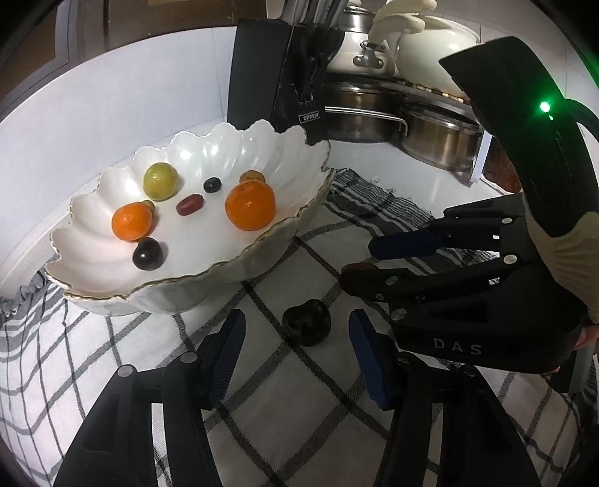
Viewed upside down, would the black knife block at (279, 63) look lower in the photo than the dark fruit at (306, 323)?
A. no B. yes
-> B. yes
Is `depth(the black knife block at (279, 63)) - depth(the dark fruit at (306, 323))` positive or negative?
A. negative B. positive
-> B. positive
